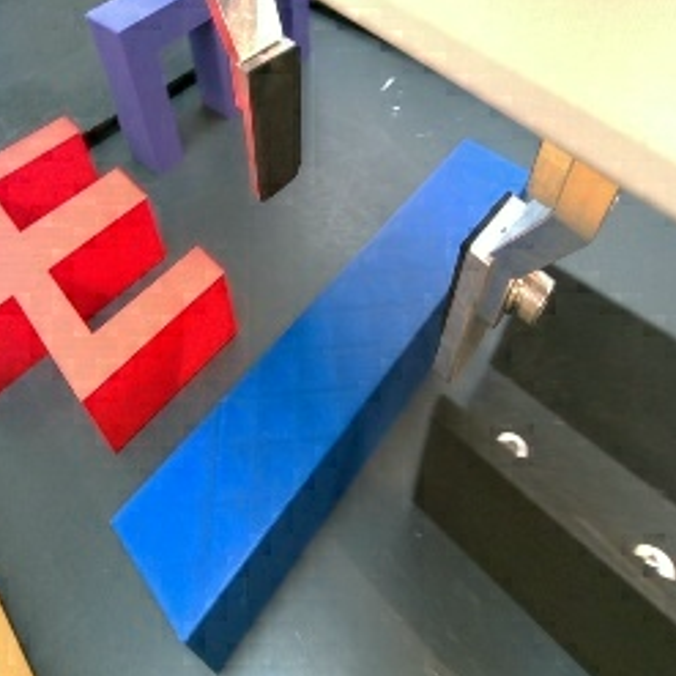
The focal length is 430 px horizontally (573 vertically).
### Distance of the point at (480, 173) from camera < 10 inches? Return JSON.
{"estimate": true}

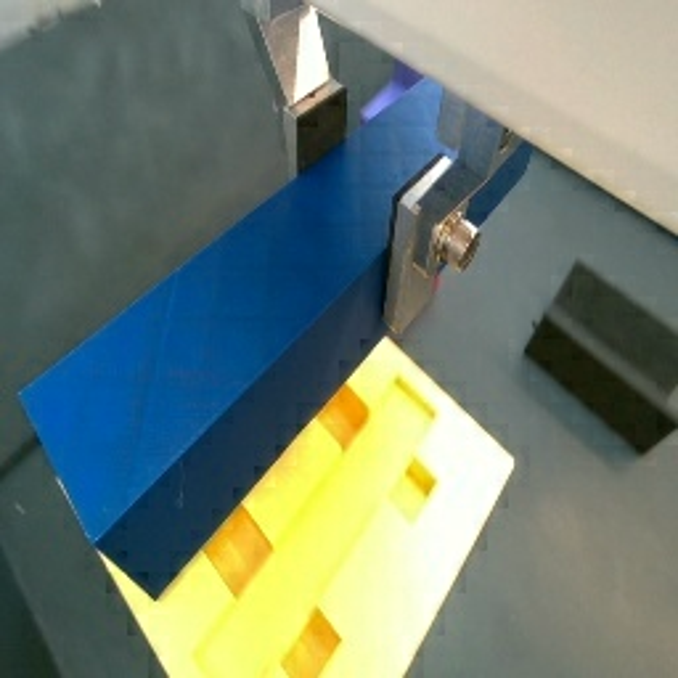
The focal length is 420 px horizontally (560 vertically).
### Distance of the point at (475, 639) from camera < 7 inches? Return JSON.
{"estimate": false}

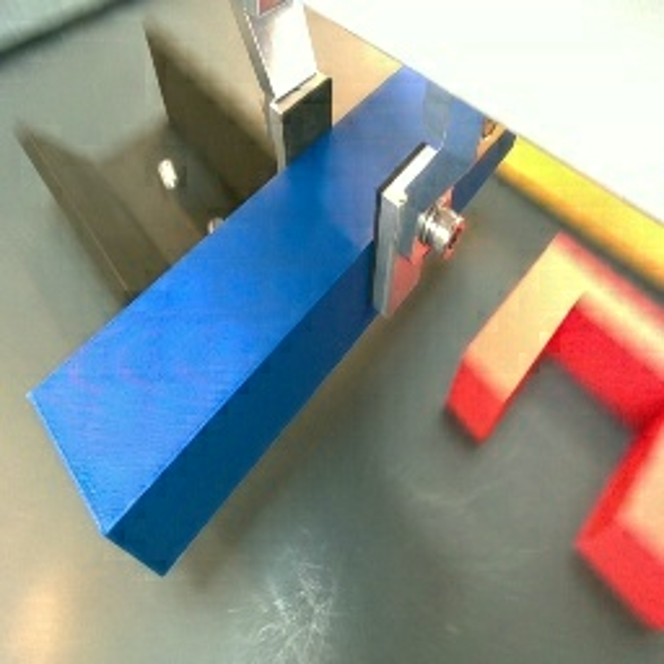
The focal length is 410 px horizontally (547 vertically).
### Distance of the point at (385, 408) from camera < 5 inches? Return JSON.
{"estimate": false}

